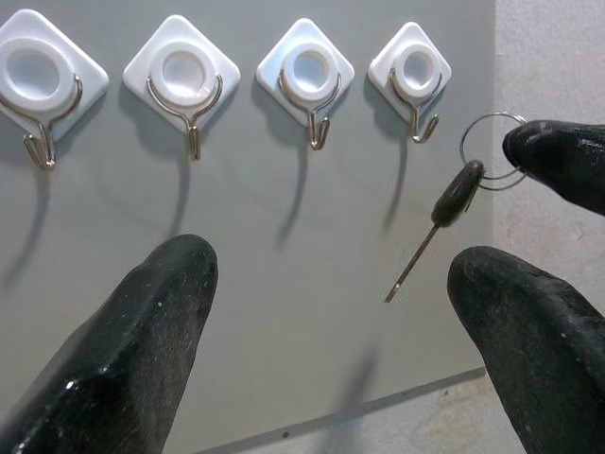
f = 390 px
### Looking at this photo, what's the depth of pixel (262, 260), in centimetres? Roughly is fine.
20 cm.

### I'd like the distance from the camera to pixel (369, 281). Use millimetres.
225 mm.

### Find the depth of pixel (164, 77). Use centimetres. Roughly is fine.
17 cm.

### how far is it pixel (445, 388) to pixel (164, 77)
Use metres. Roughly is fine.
0.25 m.

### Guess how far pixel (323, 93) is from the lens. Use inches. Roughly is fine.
8 in.

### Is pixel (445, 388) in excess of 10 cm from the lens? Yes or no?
Yes.

